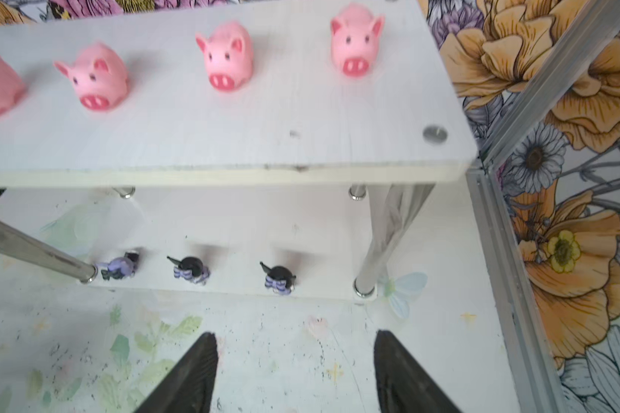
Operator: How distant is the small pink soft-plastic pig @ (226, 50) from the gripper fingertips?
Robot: Close to 161 millimeters.
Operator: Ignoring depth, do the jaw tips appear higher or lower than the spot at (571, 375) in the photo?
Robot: The jaw tips are higher in the photo.
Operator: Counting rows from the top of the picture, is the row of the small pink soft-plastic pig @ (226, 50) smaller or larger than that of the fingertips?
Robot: The row number is smaller for the small pink soft-plastic pig @ (226, 50).
